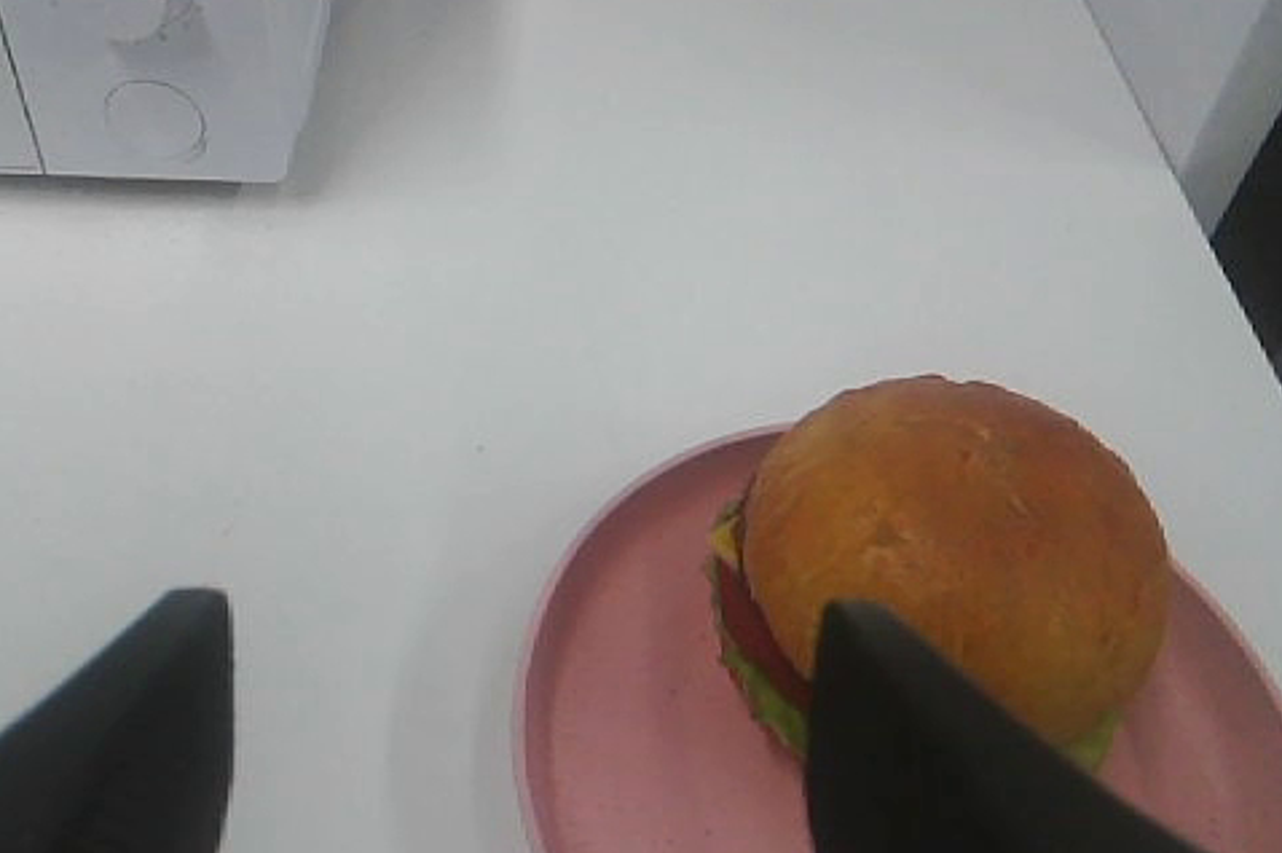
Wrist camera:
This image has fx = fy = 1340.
Reading the image from its left edge, does the burger come later than the round button at pixel <154, 119>? -> Yes.
If depth keying removed only the more distant of the round button at pixel <154, 119> and the burger, would the burger stay in the picture? -> Yes.
Would moving the burger leftward in the camera view bring it horizontally closer to the round button at pixel <154, 119>? -> Yes.
